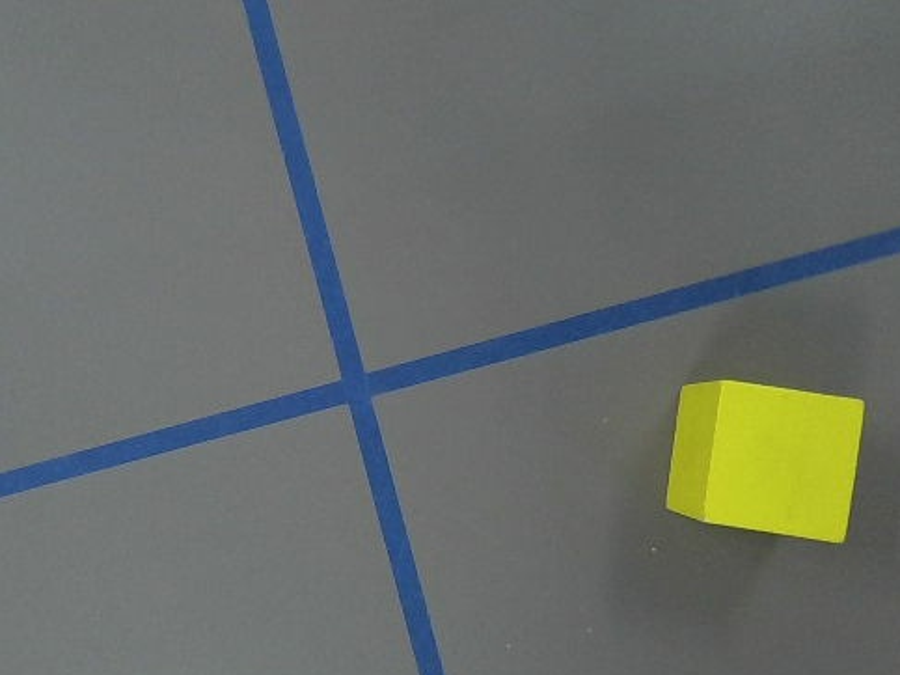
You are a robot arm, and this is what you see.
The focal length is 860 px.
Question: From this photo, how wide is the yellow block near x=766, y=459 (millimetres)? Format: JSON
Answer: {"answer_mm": 65}

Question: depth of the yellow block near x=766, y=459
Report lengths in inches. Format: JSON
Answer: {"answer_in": 11.9}

